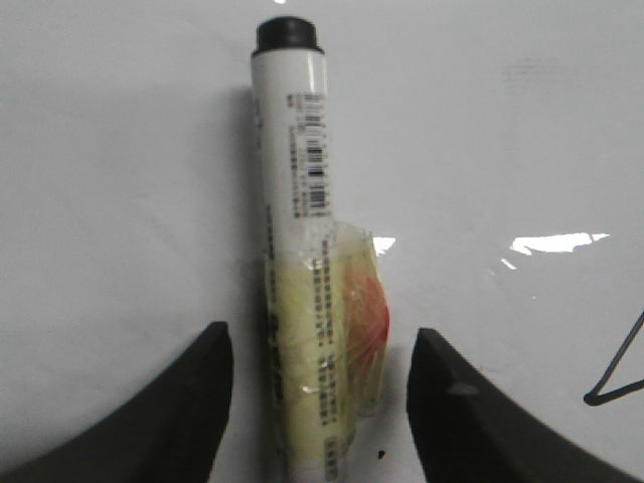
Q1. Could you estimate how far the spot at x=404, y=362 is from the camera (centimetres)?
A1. 14.5

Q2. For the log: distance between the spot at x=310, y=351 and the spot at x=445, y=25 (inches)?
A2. 3.8

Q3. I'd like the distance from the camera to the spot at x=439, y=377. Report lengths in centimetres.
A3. 9.5

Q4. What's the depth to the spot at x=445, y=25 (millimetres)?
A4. 142

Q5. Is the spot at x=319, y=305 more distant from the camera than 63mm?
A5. yep

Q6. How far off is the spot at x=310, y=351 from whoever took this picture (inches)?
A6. 4.3

